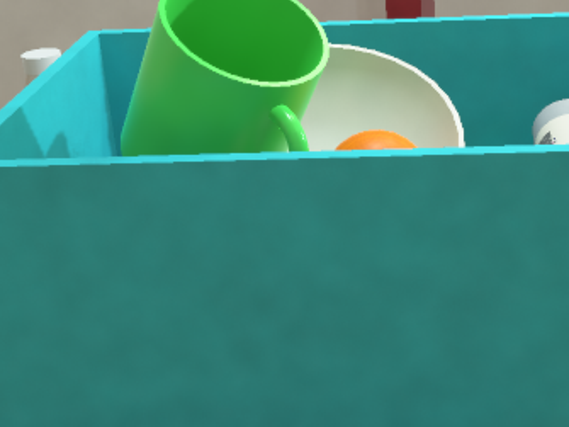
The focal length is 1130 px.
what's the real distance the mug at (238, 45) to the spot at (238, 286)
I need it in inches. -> 6.0 inches
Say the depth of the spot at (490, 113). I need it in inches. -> 30.1 inches
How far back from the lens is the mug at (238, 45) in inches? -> 25.0 inches
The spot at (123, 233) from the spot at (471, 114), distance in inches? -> 12.1 inches
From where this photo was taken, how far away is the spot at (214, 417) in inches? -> 23.2 inches
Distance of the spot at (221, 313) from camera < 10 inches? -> No
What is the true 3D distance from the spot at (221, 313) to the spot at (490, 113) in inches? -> 11.4 inches
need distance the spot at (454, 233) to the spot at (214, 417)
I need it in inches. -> 6.4 inches
